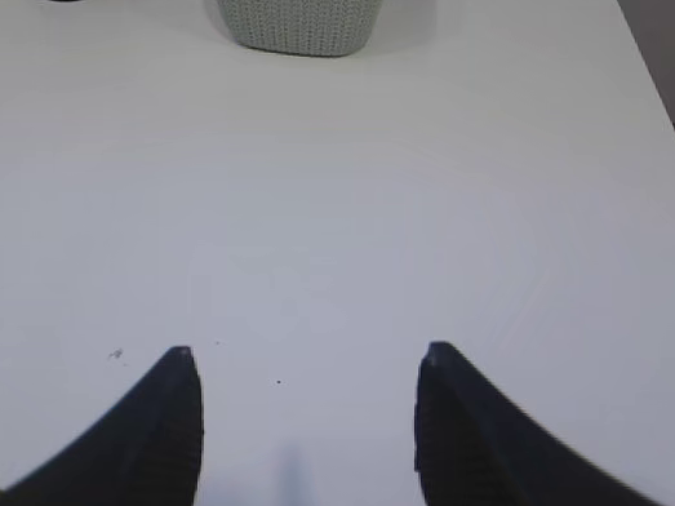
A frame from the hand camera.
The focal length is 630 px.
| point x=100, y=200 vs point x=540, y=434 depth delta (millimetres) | 343 |
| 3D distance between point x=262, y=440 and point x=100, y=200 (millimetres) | 205 |
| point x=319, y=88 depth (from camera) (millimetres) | 519 |
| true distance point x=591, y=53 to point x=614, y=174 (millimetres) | 155 |
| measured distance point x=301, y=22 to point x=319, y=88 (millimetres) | 55 |
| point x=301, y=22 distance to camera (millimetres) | 512 |
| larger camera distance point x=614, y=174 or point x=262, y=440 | point x=614, y=174 |
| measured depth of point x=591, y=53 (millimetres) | 576 |
